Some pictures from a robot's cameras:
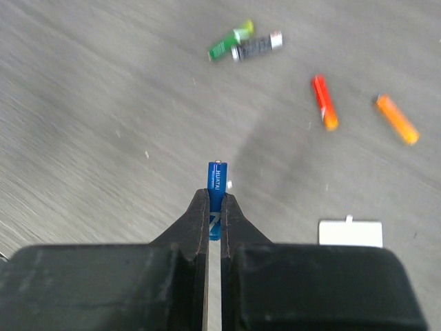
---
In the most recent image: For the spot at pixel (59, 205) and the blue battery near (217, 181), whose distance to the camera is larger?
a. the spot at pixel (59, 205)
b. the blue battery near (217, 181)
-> a. the spot at pixel (59, 205)
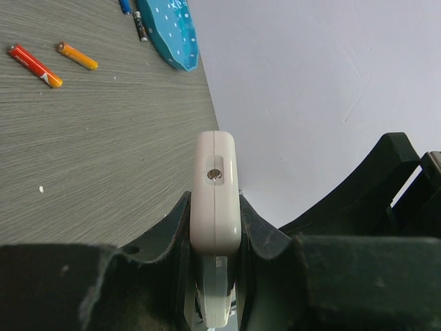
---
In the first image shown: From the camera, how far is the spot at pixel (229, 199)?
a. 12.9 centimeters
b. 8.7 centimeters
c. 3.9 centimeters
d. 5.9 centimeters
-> a. 12.9 centimeters
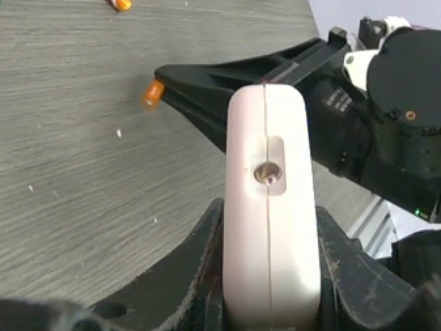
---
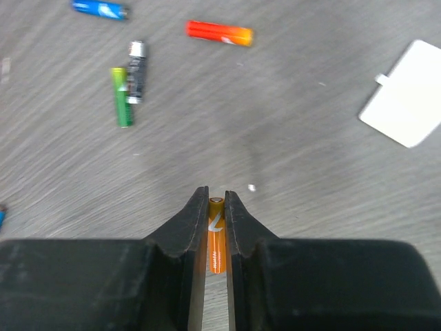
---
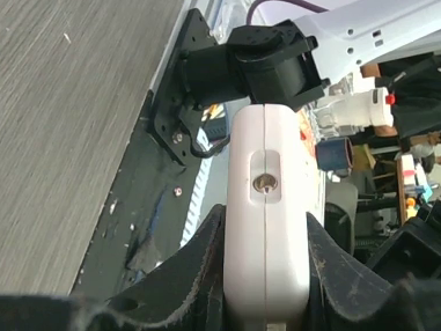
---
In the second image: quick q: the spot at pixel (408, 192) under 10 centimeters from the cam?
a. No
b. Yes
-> a. No
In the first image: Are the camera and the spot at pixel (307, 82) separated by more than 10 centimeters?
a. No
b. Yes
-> b. Yes
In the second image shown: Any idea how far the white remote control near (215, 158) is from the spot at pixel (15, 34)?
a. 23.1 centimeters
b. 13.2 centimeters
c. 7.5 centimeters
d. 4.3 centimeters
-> a. 23.1 centimeters
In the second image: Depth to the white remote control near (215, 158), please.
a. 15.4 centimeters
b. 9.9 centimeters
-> b. 9.9 centimeters
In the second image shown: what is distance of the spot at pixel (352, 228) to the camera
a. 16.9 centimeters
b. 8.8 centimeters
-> a. 16.9 centimeters
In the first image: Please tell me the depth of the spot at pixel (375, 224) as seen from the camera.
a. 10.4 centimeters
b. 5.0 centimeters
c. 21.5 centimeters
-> c. 21.5 centimeters
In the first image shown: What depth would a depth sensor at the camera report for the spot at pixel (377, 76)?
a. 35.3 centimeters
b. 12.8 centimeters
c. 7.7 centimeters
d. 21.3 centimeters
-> d. 21.3 centimeters
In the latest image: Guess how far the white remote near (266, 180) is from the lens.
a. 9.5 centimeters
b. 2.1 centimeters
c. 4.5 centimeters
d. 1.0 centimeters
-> a. 9.5 centimeters
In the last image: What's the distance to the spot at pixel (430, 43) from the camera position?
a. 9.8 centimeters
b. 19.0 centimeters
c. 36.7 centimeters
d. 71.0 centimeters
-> d. 71.0 centimeters
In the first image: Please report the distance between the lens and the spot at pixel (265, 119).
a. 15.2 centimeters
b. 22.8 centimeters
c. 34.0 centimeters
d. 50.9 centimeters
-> b. 22.8 centimeters
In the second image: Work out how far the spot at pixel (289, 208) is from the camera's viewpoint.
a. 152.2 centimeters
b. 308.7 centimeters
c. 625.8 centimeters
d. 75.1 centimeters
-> d. 75.1 centimeters
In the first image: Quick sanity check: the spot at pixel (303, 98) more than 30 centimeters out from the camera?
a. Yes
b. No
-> b. No
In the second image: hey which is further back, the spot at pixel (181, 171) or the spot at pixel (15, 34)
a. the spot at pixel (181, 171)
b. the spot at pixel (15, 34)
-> a. the spot at pixel (181, 171)
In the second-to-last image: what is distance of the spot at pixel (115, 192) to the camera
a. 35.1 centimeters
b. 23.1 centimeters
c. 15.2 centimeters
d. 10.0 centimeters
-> b. 23.1 centimeters
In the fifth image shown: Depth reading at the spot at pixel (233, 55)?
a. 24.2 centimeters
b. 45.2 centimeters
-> b. 45.2 centimeters
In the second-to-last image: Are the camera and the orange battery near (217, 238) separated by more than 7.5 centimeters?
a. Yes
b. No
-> a. Yes
